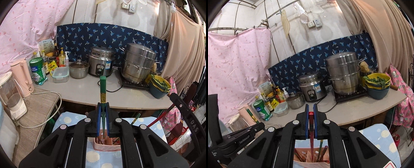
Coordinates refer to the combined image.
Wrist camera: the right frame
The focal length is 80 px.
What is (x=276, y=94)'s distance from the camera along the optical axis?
96.5 centimetres

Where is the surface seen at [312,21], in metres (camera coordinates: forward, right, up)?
(0.781, 0.008, 0.845)

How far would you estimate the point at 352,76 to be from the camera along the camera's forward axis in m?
0.53

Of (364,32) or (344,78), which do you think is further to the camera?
(364,32)

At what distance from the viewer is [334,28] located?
81.0 cm

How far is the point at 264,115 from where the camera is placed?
67.2cm

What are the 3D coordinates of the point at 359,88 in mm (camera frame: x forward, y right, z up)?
(603, 419, -18)

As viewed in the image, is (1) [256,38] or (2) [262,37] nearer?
(1) [256,38]

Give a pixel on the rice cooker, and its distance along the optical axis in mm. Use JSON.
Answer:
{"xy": [312, 86], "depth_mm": 718}

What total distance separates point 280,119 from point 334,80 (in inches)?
22.83

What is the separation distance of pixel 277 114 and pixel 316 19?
1250 mm

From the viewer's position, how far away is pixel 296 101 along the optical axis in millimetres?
743

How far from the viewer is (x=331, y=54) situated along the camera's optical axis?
84.1 centimetres

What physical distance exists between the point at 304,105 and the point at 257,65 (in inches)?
30.34

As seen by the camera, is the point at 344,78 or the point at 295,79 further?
the point at 295,79

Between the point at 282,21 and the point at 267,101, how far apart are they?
101.1cm

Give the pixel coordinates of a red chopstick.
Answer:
(311, 134)

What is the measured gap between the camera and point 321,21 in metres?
0.80

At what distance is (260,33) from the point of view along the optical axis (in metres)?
0.78
